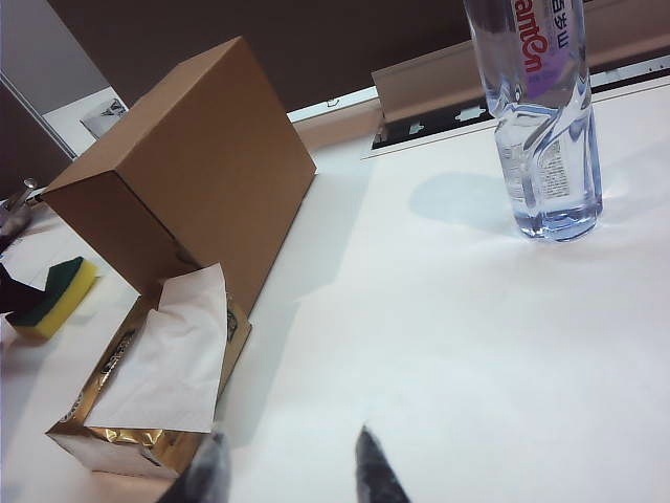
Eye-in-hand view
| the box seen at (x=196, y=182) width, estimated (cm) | 24 |
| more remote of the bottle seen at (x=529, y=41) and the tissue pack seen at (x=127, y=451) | tissue pack |
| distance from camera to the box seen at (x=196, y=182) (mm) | 395 |
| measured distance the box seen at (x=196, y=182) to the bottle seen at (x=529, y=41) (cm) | 27 |
